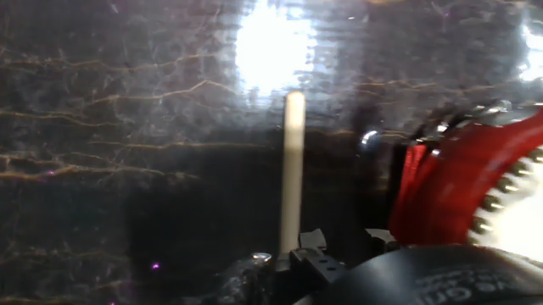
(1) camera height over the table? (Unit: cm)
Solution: 30.0 cm.
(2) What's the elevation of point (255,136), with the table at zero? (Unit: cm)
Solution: 0.0 cm.
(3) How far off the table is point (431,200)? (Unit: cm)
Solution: 6.4 cm.
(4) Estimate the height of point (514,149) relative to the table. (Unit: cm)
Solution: 9.3 cm.
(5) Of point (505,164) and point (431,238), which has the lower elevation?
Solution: Point (431,238).
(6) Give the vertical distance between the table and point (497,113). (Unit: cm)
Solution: 5.8 cm.
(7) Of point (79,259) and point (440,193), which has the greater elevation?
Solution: Point (440,193).
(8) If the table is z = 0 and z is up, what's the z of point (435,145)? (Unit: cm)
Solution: 3.3 cm.
